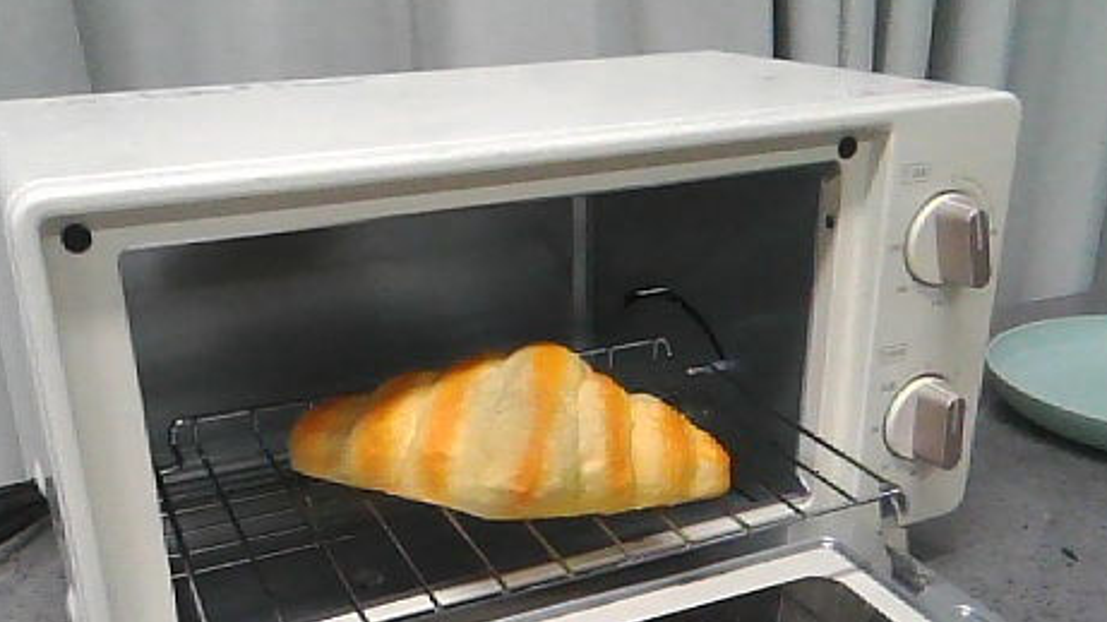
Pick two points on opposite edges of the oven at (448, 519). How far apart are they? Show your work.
Real span: about 33.8 cm
Endpoints: (69, 569), (969, 452)
Apparent span = sqrt((969 - 69)^2 + (569 - 452)^2) = 908 px
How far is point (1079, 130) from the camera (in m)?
0.867
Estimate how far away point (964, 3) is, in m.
0.787
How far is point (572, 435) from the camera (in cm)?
40.3
